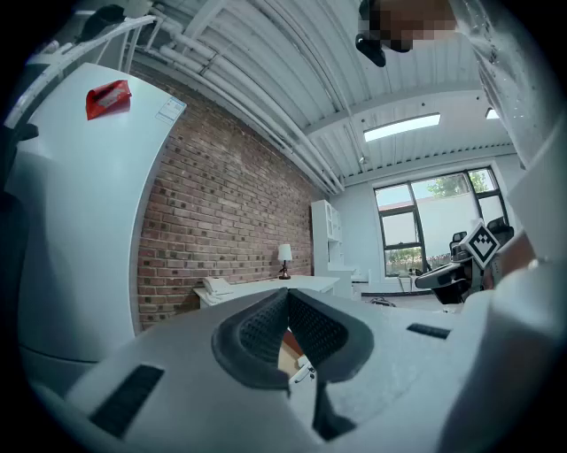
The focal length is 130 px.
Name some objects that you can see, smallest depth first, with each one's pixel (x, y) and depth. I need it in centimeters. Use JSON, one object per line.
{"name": "table lamp", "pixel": [284, 254], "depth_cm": 139.5}
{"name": "white cabinet", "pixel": [327, 224], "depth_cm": 210.7}

